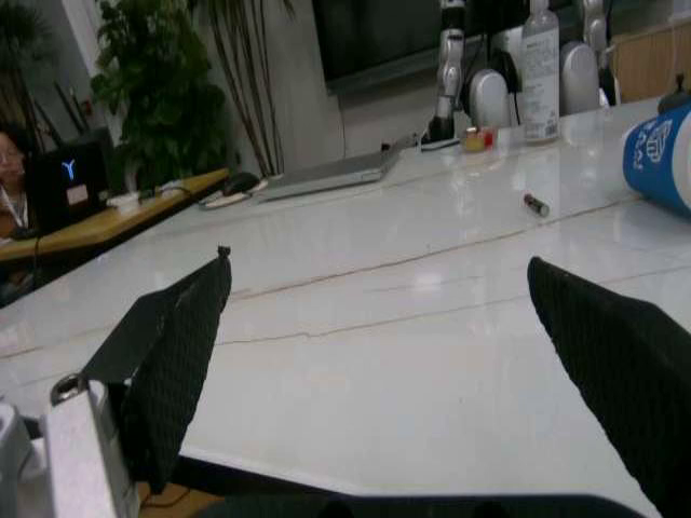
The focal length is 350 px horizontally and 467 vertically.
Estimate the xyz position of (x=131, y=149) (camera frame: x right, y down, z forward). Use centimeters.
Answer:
(-157.3, -61.8, 255.6)

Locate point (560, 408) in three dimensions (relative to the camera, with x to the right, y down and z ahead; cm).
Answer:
(12.0, 6.1, 19.1)

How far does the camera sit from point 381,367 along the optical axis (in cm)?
25.6

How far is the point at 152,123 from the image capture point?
8.031 feet

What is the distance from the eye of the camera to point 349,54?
90.37 inches

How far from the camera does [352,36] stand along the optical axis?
225.2 cm

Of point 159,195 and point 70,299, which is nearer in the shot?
point 70,299

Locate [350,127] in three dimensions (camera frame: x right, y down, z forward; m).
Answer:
(0.052, -0.734, 2.569)

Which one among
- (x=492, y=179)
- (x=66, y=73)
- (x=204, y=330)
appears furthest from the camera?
(x=66, y=73)

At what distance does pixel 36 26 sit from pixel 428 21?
3.206 meters

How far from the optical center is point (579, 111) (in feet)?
2.848

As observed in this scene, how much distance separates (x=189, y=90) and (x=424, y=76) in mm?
1657

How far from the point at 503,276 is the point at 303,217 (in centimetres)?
37.6

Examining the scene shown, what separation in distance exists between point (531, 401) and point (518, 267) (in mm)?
138

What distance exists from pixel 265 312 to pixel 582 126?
62.6cm

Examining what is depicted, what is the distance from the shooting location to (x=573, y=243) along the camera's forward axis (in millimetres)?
321

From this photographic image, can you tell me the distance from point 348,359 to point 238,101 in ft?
8.171

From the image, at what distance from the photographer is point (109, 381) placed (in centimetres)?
7.0

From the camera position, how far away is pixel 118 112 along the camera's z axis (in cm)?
263.0

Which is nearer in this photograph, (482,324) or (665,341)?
(665,341)

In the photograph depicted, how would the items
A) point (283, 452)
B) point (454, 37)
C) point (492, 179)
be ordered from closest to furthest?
point (283, 452) < point (492, 179) < point (454, 37)

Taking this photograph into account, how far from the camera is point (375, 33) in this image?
220.1cm

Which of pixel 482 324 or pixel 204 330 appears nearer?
pixel 204 330
